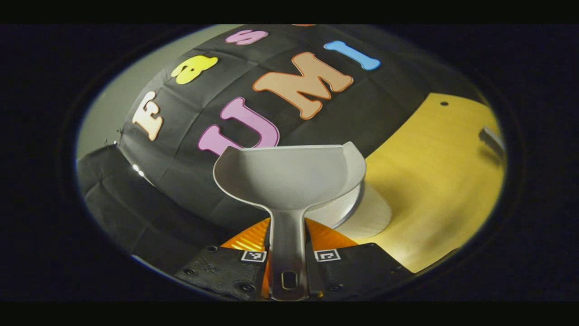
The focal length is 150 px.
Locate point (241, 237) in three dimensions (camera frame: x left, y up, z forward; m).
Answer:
(0.035, -0.060, 0.088)

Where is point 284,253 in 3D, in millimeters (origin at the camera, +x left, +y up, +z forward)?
(4, -72, 83)

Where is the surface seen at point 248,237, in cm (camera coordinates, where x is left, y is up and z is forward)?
(3.0, -6.0, 8.8)

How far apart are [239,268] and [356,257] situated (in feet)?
0.204

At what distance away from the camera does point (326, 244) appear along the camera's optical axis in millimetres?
81

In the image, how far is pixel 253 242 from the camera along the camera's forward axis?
3.32 inches

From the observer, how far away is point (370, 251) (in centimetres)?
5.9

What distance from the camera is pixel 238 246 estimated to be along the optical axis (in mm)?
79

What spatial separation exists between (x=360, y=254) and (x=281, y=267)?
53 mm

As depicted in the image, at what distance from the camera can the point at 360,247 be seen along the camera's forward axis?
65 mm

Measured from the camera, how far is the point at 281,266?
0.241 feet

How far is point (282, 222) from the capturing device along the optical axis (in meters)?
0.107

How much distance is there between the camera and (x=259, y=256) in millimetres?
62

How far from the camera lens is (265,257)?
6.2 cm
